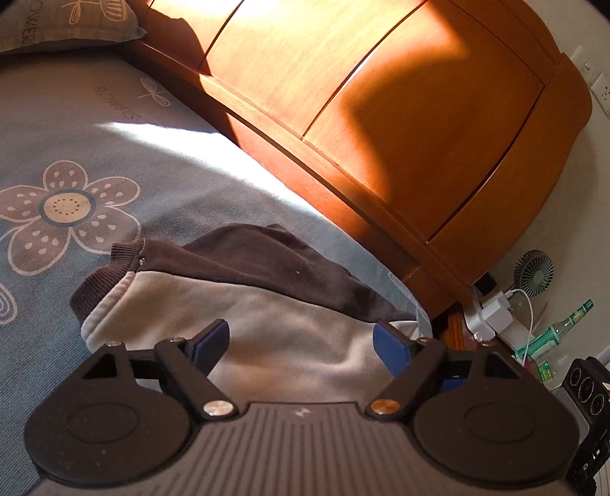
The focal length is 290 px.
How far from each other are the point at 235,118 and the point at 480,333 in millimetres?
573

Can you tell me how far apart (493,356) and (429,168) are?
1.188 feet

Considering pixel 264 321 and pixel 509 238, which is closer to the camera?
pixel 264 321

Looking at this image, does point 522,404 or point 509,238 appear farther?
point 509,238

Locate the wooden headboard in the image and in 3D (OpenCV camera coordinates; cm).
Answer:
(400, 126), at (14.5, -19.2, 36.9)

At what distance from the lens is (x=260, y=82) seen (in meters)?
0.404

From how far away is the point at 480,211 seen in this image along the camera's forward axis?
0.367 metres

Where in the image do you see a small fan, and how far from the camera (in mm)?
(534, 273), 436 mm

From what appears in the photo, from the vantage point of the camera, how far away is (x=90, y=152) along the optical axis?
0.787 feet

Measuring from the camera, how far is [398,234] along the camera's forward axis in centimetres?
41.5

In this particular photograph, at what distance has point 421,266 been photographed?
43.0 centimetres

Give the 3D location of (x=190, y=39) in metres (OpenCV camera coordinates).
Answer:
(-0.215, -0.419, 0.396)

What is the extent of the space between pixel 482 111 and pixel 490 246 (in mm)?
212

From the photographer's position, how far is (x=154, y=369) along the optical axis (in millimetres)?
85

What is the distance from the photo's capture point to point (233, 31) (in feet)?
1.234

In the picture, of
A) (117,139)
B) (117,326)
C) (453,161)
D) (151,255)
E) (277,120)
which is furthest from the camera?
(277,120)

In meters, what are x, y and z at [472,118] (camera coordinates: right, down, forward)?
(0.256, -0.208, 0.333)

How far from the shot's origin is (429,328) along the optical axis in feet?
1.312

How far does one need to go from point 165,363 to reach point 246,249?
16.0 centimetres

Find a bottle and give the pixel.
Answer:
(553, 332)
